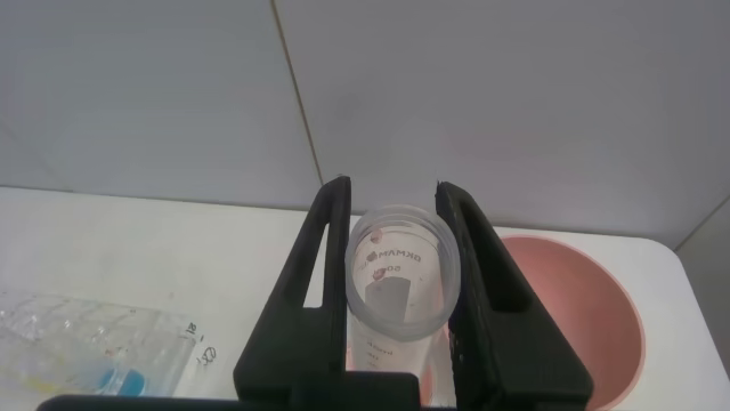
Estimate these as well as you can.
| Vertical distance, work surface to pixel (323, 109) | 6.2 inches |
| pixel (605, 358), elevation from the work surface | 1.8 inches |
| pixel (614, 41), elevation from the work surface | 8.7 inches |
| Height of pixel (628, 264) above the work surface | 0.0 inches |
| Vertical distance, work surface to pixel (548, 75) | 7.7 inches |
